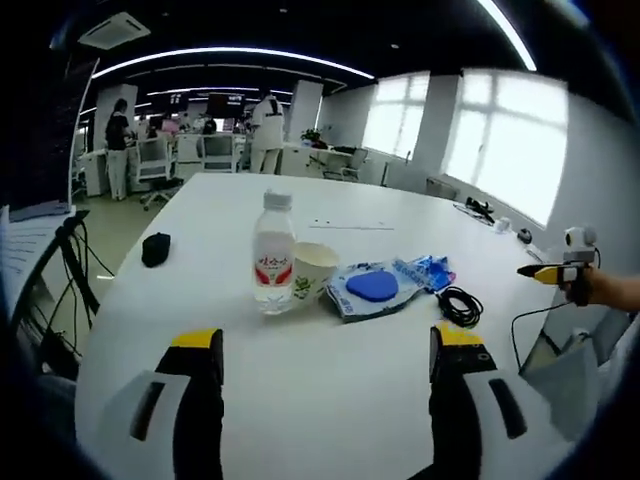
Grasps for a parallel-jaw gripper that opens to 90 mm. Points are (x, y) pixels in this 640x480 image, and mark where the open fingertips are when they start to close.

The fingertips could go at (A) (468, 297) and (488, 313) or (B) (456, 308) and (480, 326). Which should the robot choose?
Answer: B

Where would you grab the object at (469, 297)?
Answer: [[460, 307], [482, 324]]

